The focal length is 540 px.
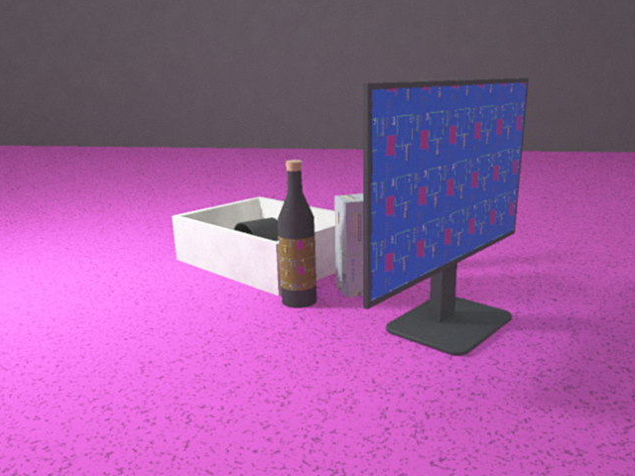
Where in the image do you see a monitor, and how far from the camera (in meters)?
(439, 197), 0.908 meters

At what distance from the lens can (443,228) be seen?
0.94 meters

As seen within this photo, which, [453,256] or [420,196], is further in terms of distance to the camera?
[453,256]

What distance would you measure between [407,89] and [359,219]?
388 mm

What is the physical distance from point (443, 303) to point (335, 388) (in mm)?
296

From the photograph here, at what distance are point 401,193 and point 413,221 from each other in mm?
62

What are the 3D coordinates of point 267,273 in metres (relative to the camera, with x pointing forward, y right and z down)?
(1.203, -0.111, 0.079)

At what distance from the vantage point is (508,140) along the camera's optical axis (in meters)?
1.07

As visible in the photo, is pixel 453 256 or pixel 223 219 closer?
pixel 453 256

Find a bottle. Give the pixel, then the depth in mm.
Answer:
(297, 244), 1085 mm

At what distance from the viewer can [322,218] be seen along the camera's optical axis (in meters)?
1.45

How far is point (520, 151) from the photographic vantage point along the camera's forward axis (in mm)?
1121

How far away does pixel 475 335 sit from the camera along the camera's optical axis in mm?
961

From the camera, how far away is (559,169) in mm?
2686

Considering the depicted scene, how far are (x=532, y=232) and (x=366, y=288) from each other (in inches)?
39.48

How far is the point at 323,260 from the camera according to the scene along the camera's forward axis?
4.219ft

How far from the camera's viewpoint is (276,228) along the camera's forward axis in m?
1.39

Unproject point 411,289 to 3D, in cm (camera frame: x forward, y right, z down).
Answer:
(121.0, 21.2, 11.5)
